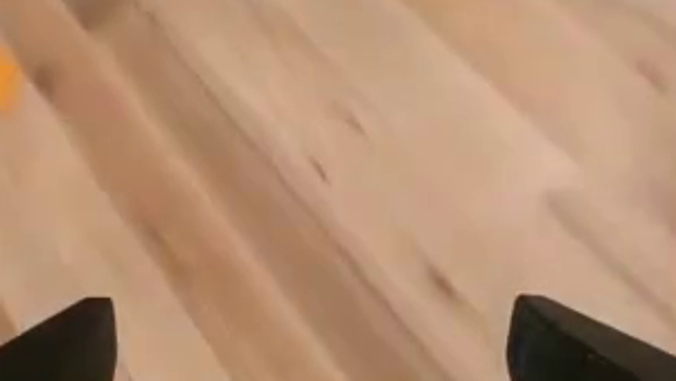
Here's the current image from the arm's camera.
3D distance between pixel (21, 370) and pixel (517, 185): 26.8 cm
depth at pixel (436, 167): 33.0 cm
range to pixel (21, 370): 7.5 cm
